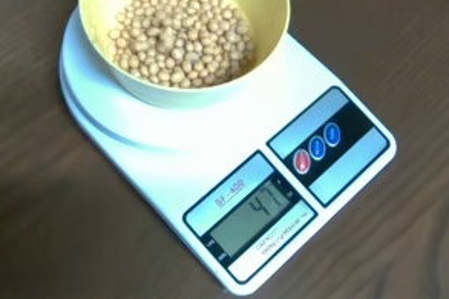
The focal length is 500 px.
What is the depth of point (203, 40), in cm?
30.8
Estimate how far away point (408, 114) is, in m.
0.35
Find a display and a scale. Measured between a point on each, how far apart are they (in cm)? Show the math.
Display: pixel (244, 224), depth ≈ 30.1 cm
Scale: pixel (247, 167), depth ≈ 31.1 cm
Gap across the image ≈ 3.5 cm
Depth gap = 31.1 - 30.1 = 1.0 cm
Straight-line distance = √(gap across the image² + depth gap²) = √(3.5² + 1.0²) = 3.6 cm
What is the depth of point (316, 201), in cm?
31.0
